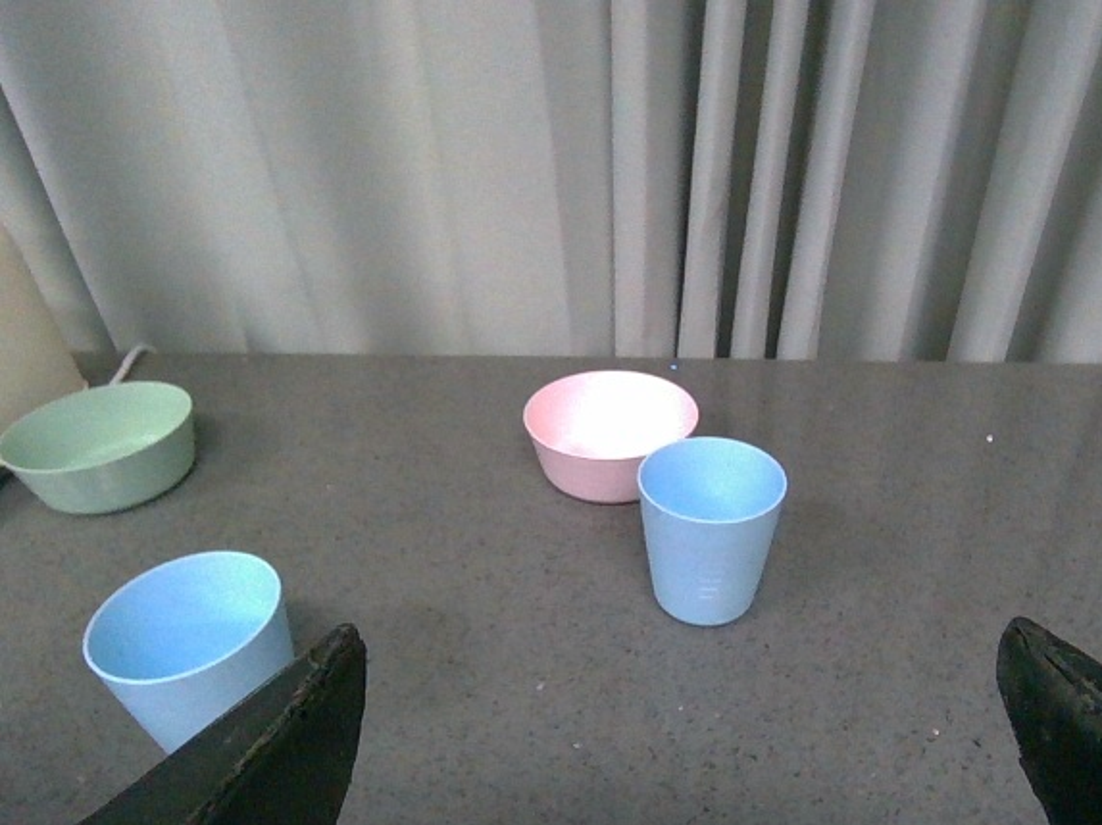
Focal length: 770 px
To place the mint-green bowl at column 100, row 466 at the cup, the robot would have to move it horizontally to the right in the image.
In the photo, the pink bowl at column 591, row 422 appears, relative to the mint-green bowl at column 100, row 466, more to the right.
